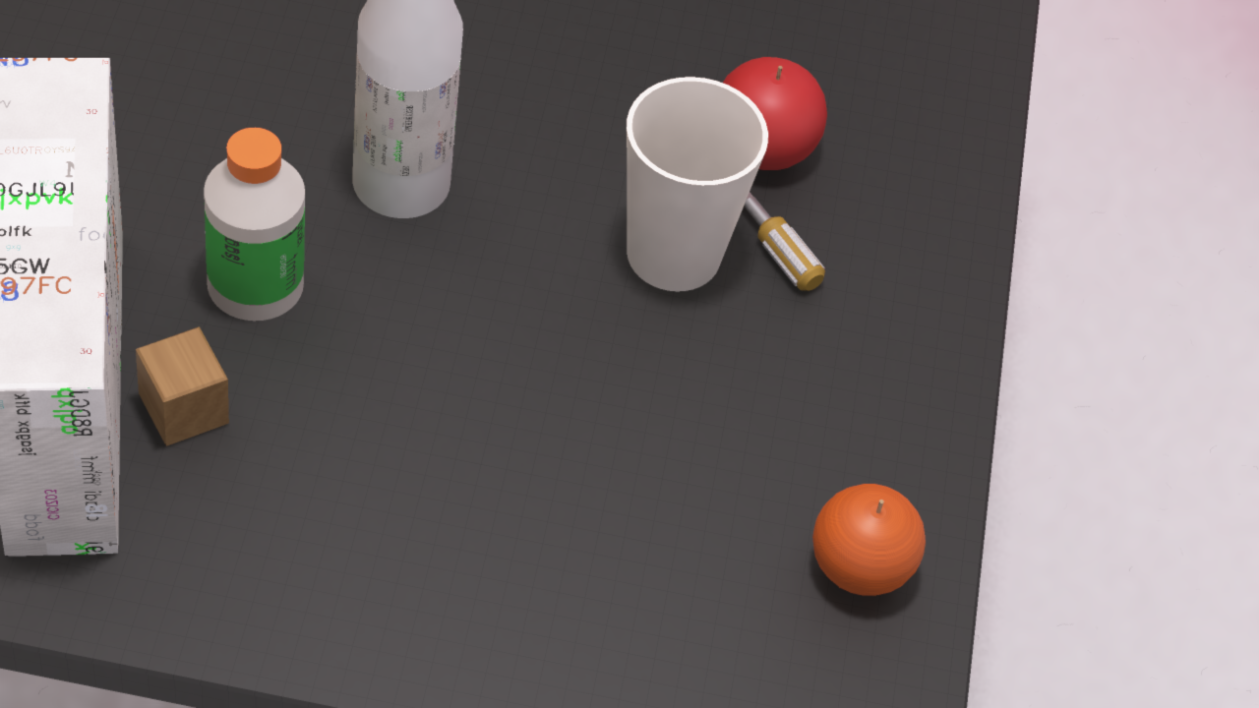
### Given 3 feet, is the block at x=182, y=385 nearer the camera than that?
no

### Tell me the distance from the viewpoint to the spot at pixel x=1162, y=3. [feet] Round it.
around 9 feet

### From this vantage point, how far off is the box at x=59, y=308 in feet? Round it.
around 4 feet

